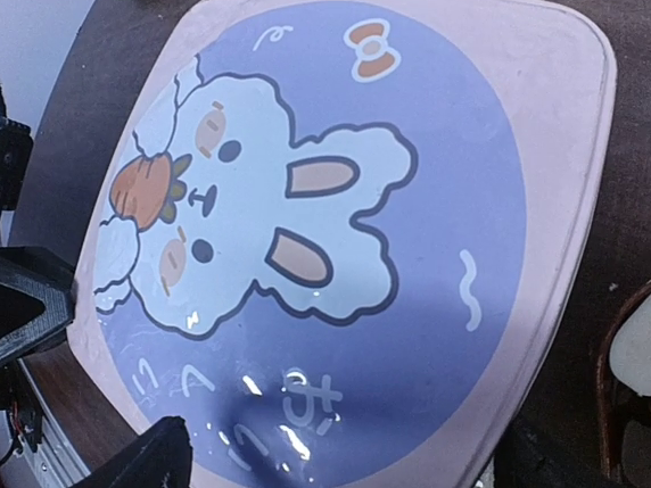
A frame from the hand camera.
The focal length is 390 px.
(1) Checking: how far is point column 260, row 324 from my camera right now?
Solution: 10.3 cm.
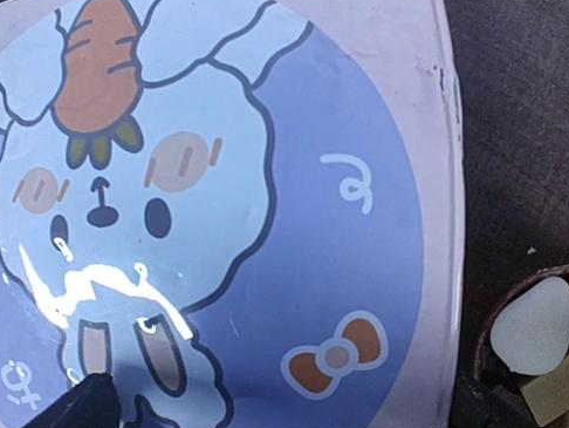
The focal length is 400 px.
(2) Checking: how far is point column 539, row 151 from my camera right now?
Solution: 13.2 cm.
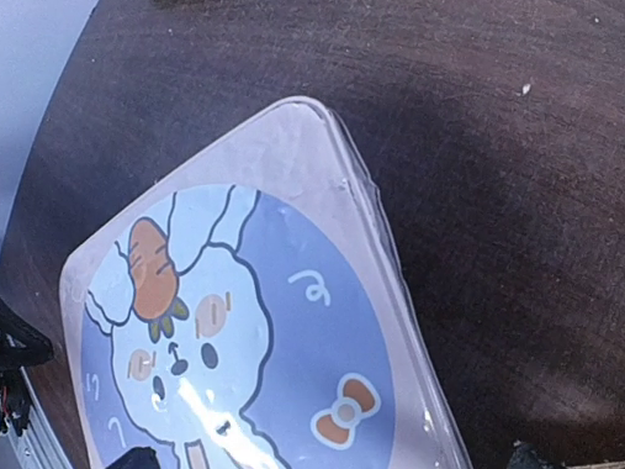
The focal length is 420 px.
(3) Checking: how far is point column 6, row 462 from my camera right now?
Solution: 42.8 cm.
